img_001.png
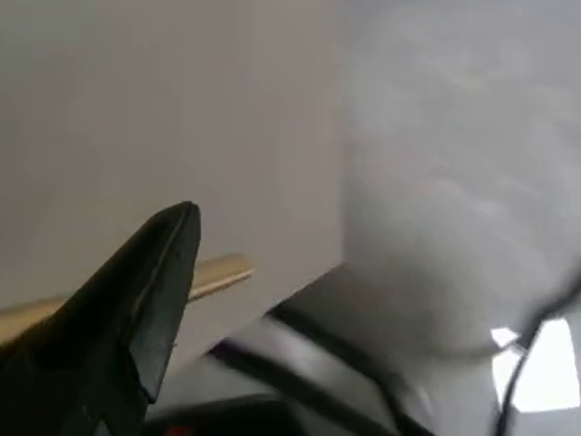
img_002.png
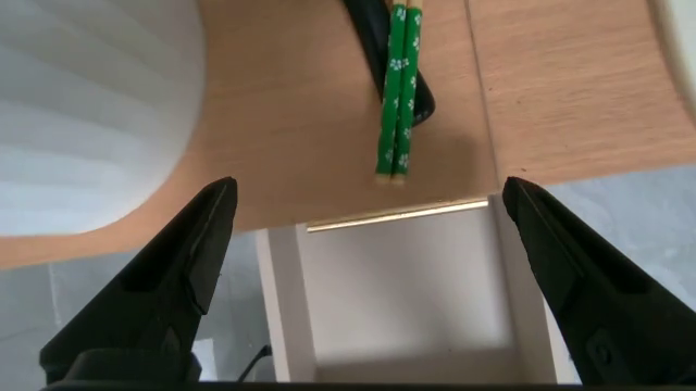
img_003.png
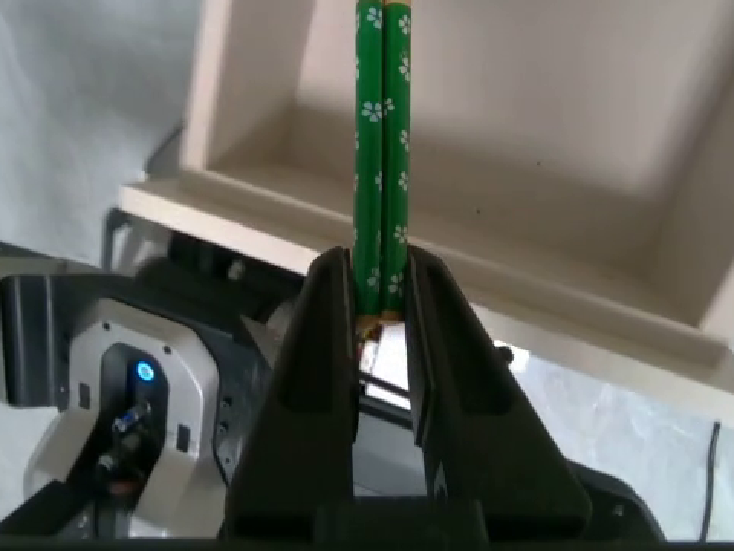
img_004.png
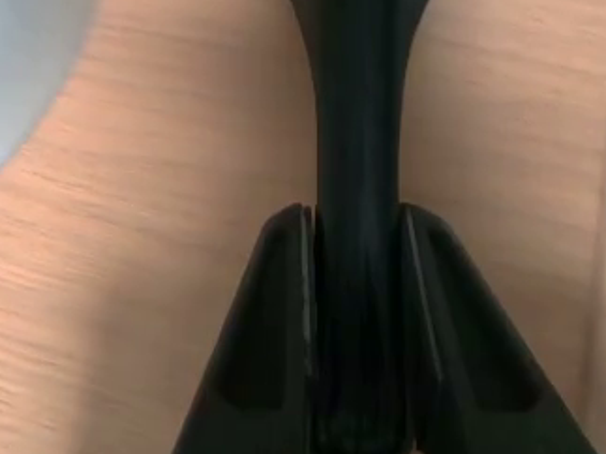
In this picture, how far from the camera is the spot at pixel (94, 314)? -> Approximately 0.138 m
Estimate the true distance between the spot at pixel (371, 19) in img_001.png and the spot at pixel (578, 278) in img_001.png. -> Approximately 0.475 m
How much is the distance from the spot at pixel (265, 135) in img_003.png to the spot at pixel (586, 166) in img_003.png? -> Approximately 0.263 m
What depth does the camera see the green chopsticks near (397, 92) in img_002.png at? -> Approximately 0.174 m
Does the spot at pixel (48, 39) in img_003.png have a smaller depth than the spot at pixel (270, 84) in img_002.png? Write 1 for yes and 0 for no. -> 0
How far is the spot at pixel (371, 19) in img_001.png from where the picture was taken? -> Approximately 0.744 m
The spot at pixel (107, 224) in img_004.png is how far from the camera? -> Approximately 0.147 m
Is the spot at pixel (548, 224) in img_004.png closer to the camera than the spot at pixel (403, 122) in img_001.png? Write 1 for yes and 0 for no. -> 1
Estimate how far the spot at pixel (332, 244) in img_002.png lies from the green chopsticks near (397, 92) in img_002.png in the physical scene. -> Approximately 0.425 m
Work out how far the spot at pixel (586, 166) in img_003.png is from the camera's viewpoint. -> Approximately 0.415 m
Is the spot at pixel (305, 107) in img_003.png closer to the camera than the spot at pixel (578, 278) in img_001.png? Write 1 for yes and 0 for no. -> 1
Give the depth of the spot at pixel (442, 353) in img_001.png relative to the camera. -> Approximately 0.763 m
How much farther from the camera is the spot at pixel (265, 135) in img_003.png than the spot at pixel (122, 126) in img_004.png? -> 0.258 m
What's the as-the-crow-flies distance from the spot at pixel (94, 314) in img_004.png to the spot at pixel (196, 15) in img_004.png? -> Approximately 0.083 m
